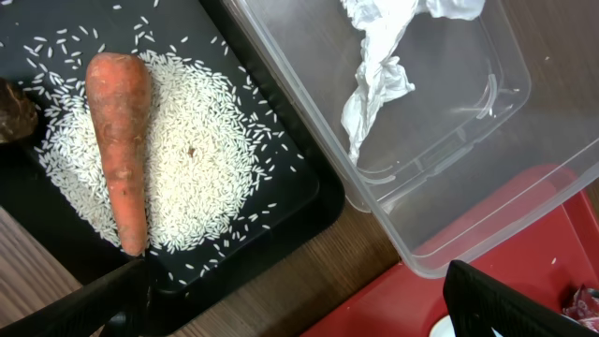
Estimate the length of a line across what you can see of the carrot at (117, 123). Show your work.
True size ≈ 12.5 cm
Opposite edges: (117, 54), (117, 232)
Size in pixels = 232 - 54 = 178 px
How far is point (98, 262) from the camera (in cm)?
23.4
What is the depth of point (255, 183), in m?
0.247
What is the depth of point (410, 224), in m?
0.278
